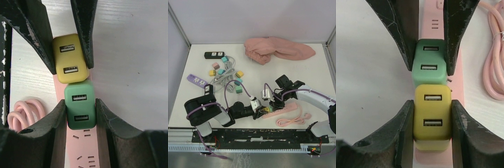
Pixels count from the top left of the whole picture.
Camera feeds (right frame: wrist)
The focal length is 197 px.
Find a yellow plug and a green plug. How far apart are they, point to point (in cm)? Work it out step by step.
Yellow plug: at (433, 116), depth: about 12.9 cm
Green plug: at (431, 62), depth: about 14.8 cm
Gap in the image plane: about 3.7 cm
Depth gap = 14.8 - 12.9 = 1.9 cm
Straight-line distance = sqrt(gap in the image plane^2 + depth gap^2) = sqrt(3.7^2 + 1.9^2) = 4.2 cm
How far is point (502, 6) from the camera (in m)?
0.291
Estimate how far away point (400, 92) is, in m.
0.217
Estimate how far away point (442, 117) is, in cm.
12.9
